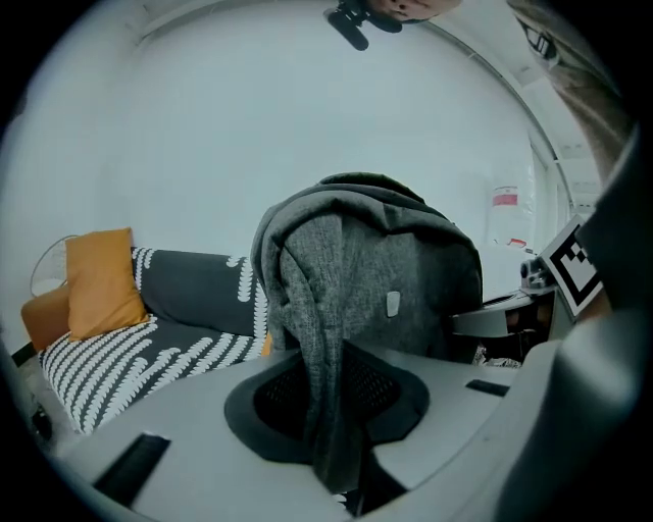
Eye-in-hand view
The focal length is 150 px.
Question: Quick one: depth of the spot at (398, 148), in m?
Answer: About 0.557 m

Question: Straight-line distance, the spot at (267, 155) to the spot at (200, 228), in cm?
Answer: About 41.1 cm

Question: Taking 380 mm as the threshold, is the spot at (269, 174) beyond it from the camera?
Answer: Yes

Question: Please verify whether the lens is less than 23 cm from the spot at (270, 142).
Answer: No

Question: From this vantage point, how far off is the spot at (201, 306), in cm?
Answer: About 48.9 cm

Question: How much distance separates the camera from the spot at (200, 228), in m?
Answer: About 0.534 m

